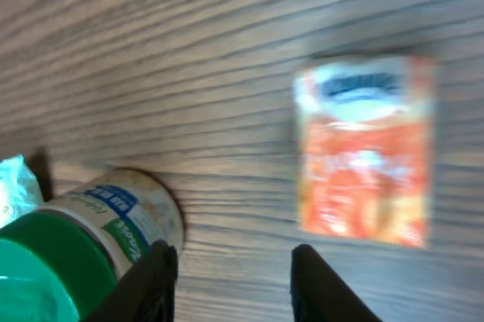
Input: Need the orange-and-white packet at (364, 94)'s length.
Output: 7.3 centimetres
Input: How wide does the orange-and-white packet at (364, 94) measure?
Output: 4.8 centimetres
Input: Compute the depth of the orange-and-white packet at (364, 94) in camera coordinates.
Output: 13.8 centimetres
